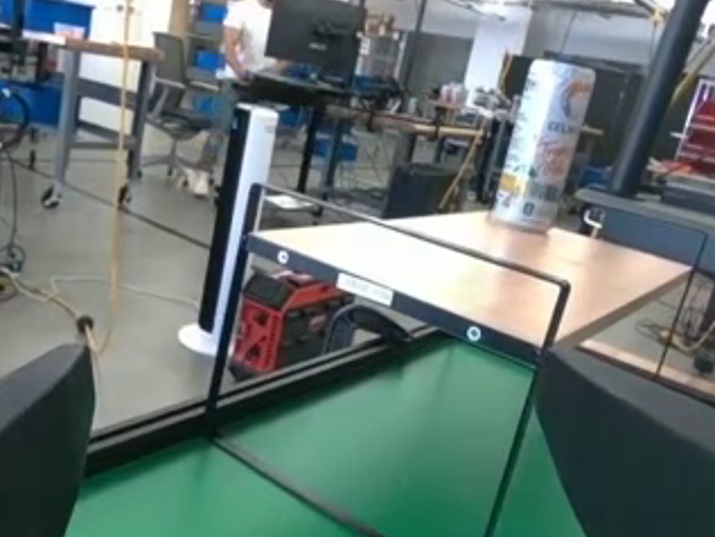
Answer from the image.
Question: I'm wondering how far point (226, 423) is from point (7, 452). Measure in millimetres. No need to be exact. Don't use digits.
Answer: four hundred fifty-one millimetres

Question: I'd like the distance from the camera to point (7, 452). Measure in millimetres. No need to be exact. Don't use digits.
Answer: seventy-two millimetres

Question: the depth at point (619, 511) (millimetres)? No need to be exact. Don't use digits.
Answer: ninety-three millimetres

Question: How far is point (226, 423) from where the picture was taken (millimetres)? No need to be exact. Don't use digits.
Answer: five hundred ten millimetres

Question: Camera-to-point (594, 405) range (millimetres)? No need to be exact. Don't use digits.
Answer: ninety-eight millimetres

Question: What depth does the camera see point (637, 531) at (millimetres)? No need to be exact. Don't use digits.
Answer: ninety-one millimetres

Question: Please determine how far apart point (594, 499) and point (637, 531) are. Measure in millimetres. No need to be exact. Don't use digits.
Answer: eight millimetres

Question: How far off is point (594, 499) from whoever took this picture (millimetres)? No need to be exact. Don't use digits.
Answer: ninety-eight millimetres

